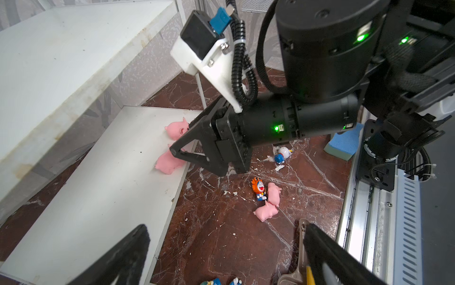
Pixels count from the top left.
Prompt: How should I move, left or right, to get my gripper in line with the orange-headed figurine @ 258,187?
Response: Right

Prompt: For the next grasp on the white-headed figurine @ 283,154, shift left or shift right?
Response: Right

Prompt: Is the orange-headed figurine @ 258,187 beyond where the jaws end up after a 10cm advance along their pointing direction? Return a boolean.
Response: True

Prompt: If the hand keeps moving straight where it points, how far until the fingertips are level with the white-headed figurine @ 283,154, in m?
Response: Approximately 0.297m

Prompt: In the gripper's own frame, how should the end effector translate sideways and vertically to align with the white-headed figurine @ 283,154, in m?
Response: 0.153m to the right; 0.126m down

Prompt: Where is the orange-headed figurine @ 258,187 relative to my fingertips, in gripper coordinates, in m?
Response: 0.077m to the right; 0.167m down; 0.224m forward

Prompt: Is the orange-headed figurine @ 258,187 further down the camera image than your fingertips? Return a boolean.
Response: False

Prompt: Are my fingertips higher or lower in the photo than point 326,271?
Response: Higher

